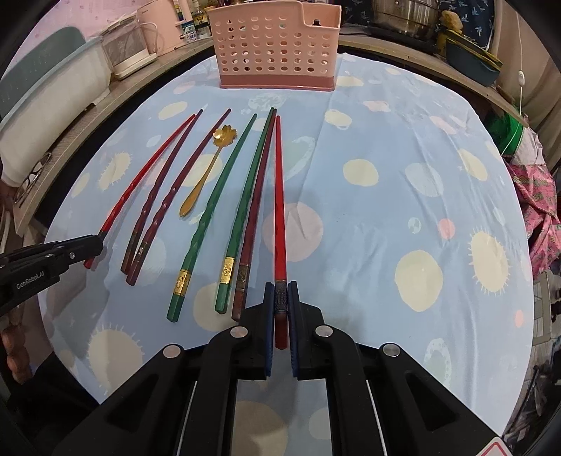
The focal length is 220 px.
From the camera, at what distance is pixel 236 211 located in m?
0.175

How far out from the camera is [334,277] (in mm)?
145

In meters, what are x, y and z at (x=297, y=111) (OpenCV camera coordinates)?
(0.020, -0.152, 0.236)

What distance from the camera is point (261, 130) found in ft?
0.730

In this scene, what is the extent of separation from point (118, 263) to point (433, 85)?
2.096ft

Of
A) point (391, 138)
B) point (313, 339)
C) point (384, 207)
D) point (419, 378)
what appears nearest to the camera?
point (419, 378)

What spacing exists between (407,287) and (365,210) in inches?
2.75

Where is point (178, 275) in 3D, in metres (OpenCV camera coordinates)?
(-0.077, 0.030, 0.148)

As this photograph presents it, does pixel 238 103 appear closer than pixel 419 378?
No

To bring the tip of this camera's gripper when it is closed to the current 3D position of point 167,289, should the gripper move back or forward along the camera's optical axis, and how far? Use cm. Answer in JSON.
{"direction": "forward", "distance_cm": 1.9}

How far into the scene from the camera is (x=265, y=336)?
0.071 m

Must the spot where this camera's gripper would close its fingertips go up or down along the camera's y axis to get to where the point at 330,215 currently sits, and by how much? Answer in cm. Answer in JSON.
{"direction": "up", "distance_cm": 5.2}

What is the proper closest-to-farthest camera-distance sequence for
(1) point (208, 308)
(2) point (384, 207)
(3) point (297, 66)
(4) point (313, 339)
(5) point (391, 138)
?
(4) point (313, 339), (1) point (208, 308), (2) point (384, 207), (5) point (391, 138), (3) point (297, 66)

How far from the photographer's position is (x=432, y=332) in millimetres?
119

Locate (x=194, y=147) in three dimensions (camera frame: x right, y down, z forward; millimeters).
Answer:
(-101, -101, 220)

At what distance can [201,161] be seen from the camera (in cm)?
20.7

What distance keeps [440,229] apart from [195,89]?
0.413 metres

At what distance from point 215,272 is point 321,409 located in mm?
121

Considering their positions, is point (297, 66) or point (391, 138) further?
point (297, 66)

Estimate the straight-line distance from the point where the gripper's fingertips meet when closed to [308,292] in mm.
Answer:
21

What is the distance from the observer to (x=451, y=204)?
0.164 m

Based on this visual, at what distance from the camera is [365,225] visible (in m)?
0.161

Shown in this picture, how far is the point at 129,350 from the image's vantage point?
0.409ft

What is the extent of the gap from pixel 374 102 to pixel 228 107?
0.206m

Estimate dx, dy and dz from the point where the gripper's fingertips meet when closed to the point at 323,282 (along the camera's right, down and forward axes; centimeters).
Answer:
(2.7, -0.5, 1.5)

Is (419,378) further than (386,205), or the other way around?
(386,205)

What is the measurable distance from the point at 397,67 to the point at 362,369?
0.582 meters
